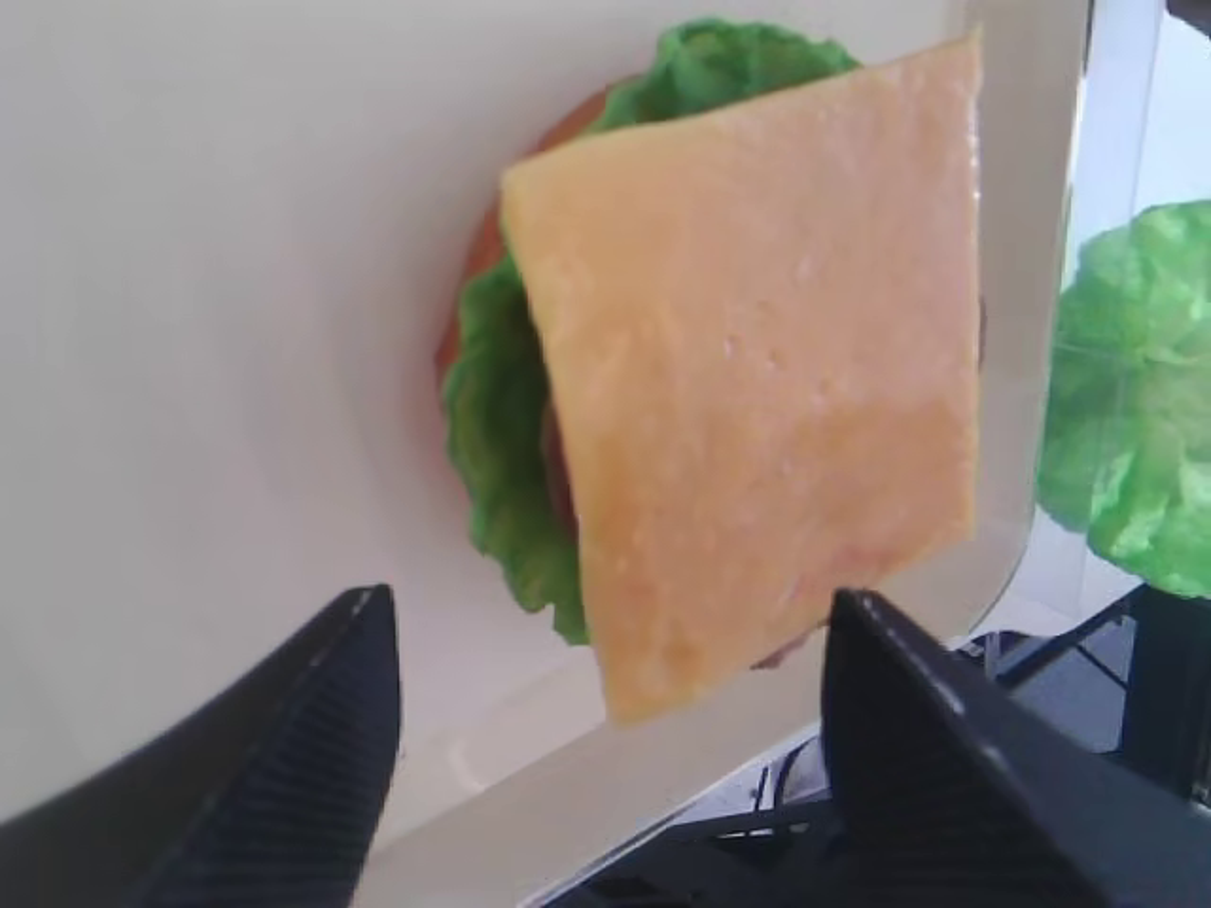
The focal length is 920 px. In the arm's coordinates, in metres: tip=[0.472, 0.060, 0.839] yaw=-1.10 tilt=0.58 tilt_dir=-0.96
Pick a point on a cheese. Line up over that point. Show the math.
Cheese: pixel (757, 362)
Spot straight below the gripper: (478, 521)
Error right in the picture ≈ 0.032 m
Error up in the picture ≈ 0.028 m
Picture right, in the arm's axes = (cos(yaw), sin(yaw)) = (cos(-1.10), sin(-1.10)) = (0.454, -0.891)
Picture up, in the arm's axes = (-sin(yaw), cos(yaw)) = (0.891, 0.454)
Move = error right × picture right + error up × picture up = 0.032 × (0.454, -0.891) + 0.028 × (0.891, 0.454) = (0.039, -0.016) m
Target = tip + move = (0.472, 0.060) + (0.039, -0.016) = (0.511, 0.044) m
Distance to move = √(0.039² + (-0.016)²) = 0.042 m
Lined up to begin with (within 0.02 m)? 0.042 ≥ 0.02, so no
